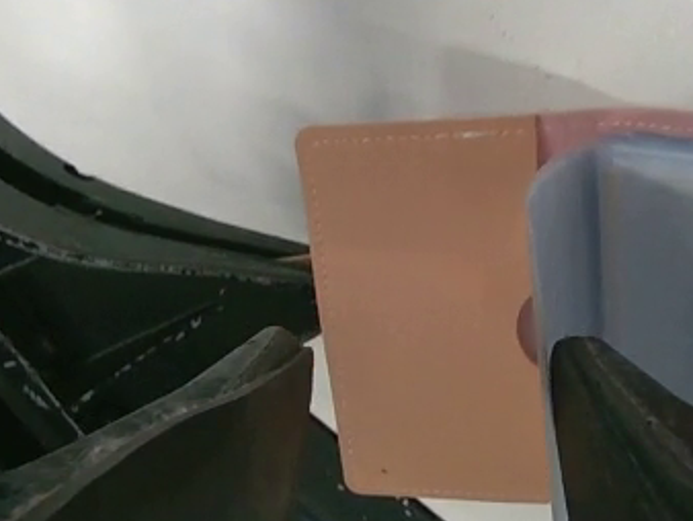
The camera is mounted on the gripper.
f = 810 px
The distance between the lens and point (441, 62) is 8.3 inches.
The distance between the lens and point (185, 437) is 3.6 inches.
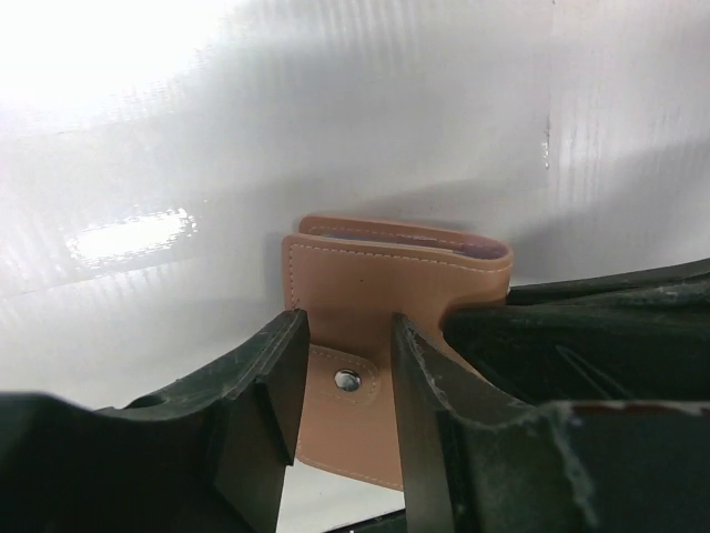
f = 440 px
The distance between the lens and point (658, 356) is 4.1 inches.
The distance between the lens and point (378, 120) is 5.9 inches.
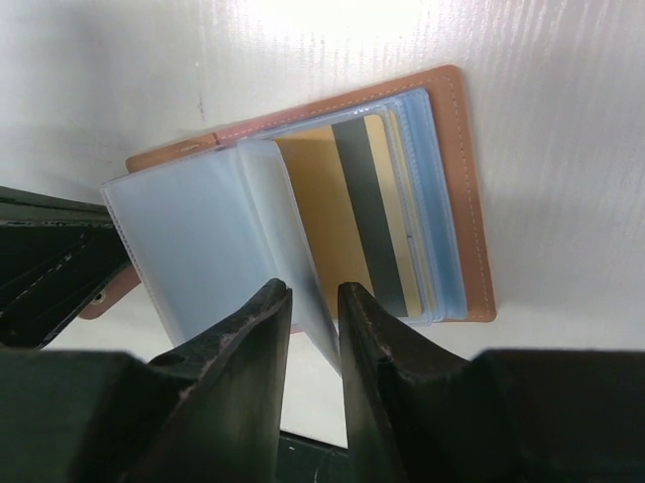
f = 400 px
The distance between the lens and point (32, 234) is 5.9 inches.
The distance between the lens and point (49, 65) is 7.3 inches.
